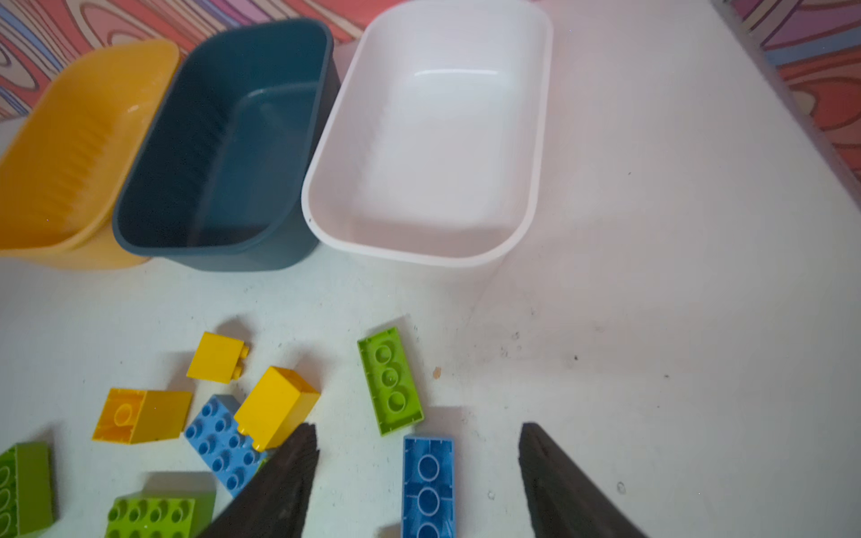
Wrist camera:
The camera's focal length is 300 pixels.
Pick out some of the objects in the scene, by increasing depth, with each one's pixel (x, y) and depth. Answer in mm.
1. blue toy brick: [428, 505], 178 mm
2. yellow toy brick: [281, 400], 204 mm
3. blue toy brick: [231, 455], 209 mm
4. green toy brick: [396, 402], 211 mm
5. yellow toy brick: [128, 416], 216 mm
6. yellow toy brick: [217, 358], 233 mm
7. white plastic bin: [429, 151], 292 mm
8. dark blue plastic bin: [215, 183], 324 mm
9. yellow plastic bin: [63, 176], 337 mm

